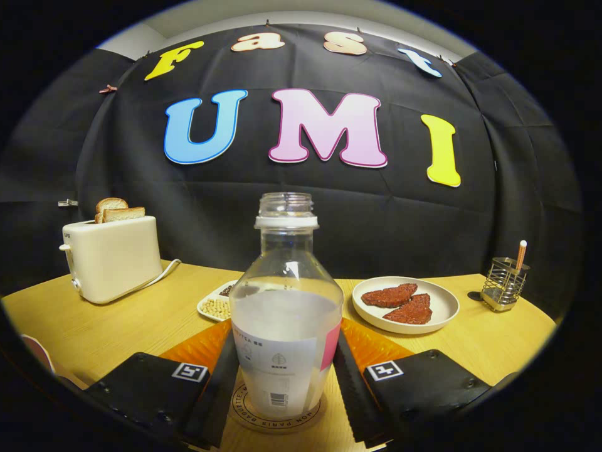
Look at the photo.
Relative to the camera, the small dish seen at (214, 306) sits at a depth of 28 cm.
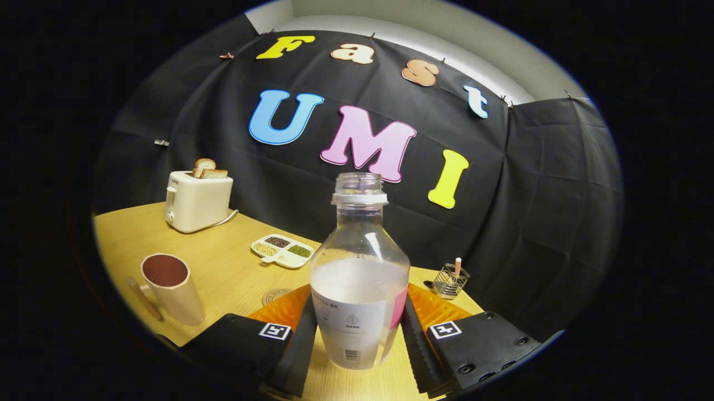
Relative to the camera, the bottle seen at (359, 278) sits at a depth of 9 cm.
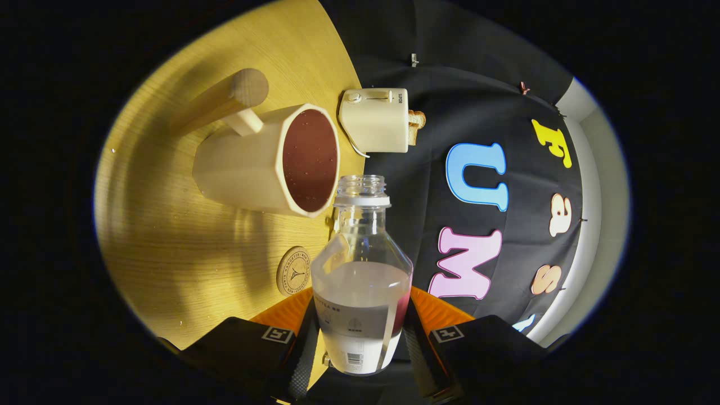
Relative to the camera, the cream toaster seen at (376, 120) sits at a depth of 34 cm.
